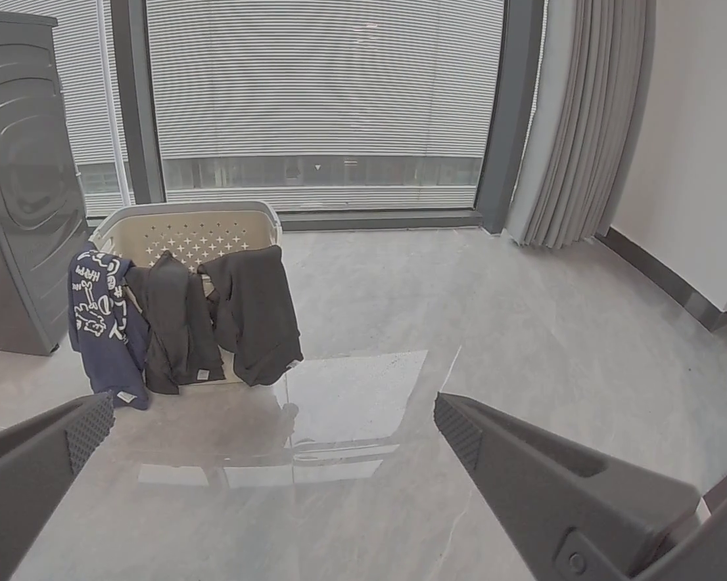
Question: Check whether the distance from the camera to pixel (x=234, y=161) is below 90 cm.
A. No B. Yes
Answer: A. No

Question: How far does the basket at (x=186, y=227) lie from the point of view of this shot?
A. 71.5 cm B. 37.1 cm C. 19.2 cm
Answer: A. 71.5 cm

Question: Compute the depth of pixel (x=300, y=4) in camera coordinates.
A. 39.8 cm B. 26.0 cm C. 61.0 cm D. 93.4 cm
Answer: D. 93.4 cm

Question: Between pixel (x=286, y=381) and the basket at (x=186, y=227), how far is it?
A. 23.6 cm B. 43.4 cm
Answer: B. 43.4 cm

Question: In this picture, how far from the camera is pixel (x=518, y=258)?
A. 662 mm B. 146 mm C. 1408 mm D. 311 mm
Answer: C. 1408 mm

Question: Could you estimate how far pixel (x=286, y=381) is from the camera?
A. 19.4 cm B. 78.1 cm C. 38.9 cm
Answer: B. 78.1 cm

